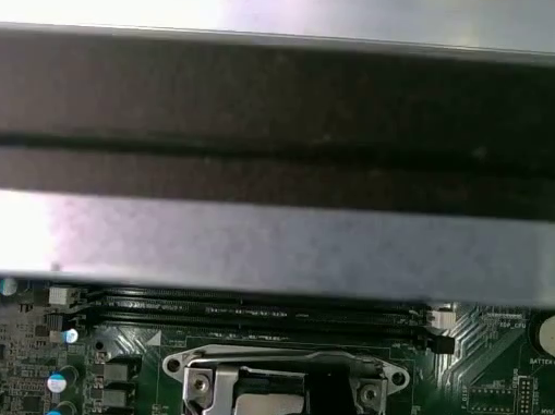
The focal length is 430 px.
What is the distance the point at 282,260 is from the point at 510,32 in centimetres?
22.9

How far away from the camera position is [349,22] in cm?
21.2

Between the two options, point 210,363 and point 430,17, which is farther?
point 430,17

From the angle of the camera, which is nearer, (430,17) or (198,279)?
(198,279)

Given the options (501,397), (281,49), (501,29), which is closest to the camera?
(281,49)

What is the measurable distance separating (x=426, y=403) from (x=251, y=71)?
0.598 feet

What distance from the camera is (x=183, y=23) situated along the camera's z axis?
0.216 meters

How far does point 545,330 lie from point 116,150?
0.192m

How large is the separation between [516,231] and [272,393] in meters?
0.158

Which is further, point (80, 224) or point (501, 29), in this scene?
point (501, 29)

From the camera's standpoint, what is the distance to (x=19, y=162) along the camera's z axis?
3.4cm

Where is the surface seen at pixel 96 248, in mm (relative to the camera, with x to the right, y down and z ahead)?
(-14, 3, 33)

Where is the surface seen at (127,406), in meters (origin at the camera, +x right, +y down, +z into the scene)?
(-0.061, 0.082, 0.176)

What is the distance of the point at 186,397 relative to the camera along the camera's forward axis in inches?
6.89

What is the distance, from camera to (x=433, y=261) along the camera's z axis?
3.2 centimetres

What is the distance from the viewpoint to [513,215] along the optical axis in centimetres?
3.2

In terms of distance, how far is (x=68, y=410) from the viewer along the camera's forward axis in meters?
0.179

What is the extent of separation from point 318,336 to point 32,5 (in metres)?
0.208

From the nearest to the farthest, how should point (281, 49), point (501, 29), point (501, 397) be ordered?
point (281, 49)
point (501, 397)
point (501, 29)

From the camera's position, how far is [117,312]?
181 mm

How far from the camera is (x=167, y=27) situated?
0.216 metres

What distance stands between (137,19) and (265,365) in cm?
17.4

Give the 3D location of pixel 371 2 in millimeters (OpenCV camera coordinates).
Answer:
(46, -100, 212)
